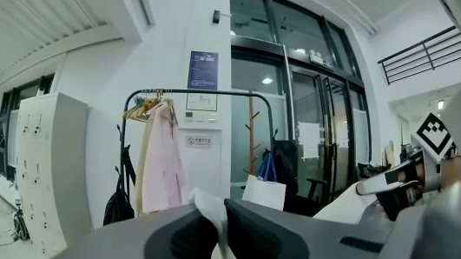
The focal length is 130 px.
the blue notice at x=203, y=63/the clothes rack at x=141, y=90 farther from lens: The blue notice
depth to the white bag at x=269, y=194: 71.6 cm
the blue notice at x=203, y=63 width estimate: 28.8 cm
